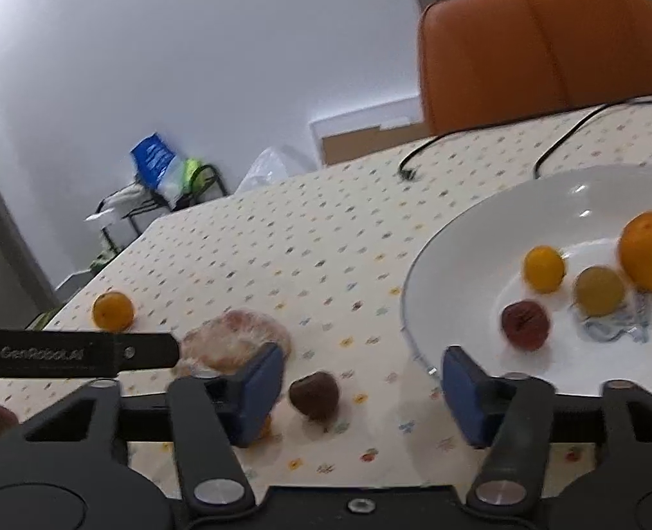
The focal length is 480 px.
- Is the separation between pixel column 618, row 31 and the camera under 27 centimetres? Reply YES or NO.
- NO
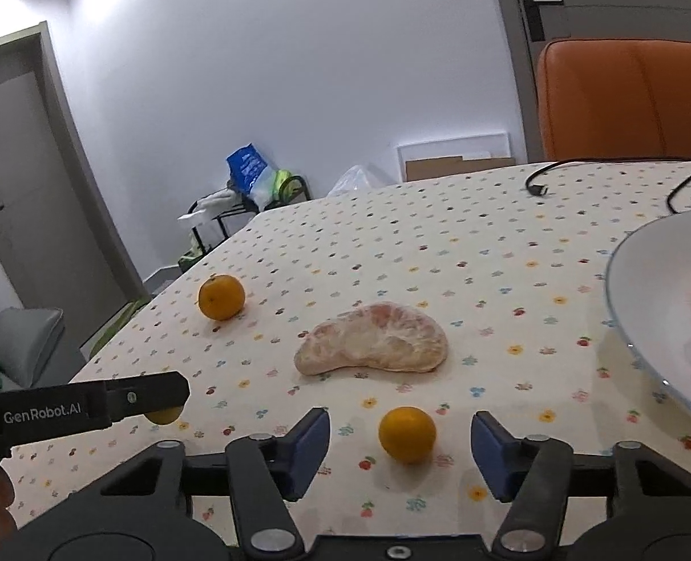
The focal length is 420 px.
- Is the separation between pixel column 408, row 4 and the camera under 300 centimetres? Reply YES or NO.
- YES
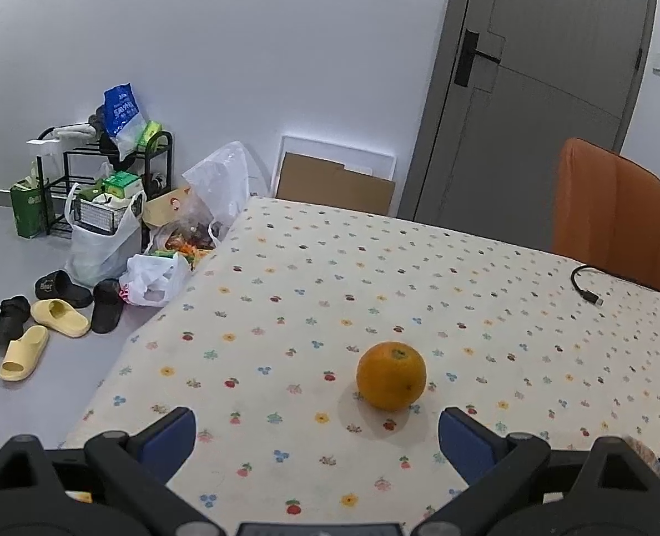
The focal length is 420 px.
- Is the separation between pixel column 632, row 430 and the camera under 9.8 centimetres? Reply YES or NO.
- NO
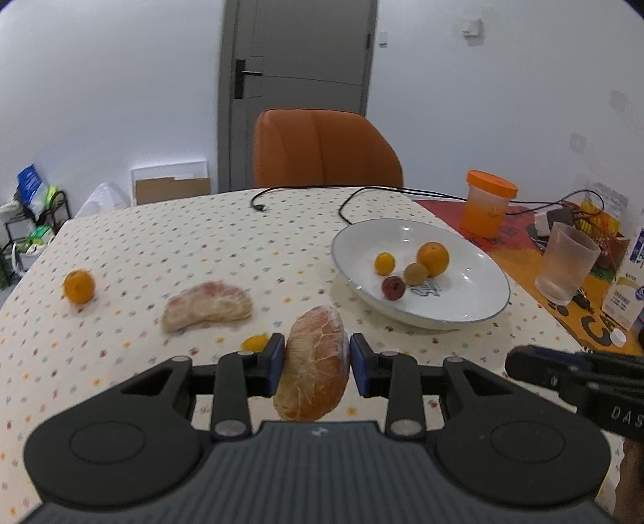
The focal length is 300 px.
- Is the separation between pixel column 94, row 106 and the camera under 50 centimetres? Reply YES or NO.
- NO
